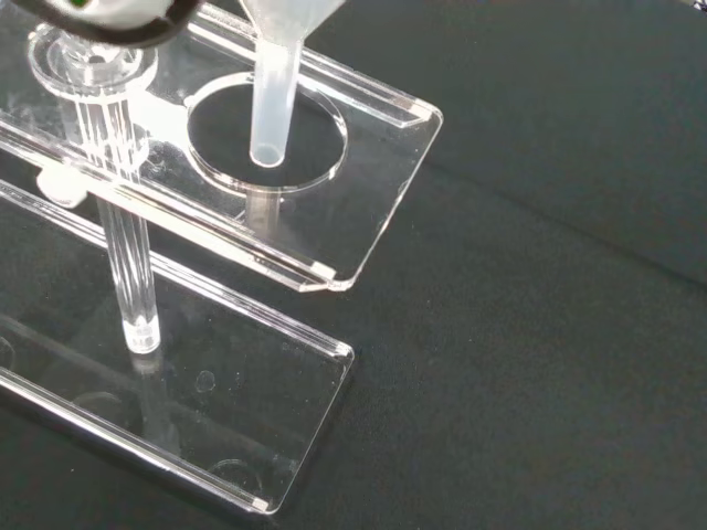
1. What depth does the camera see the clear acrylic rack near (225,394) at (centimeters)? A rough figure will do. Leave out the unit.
34
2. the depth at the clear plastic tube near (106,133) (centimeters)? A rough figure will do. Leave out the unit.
19
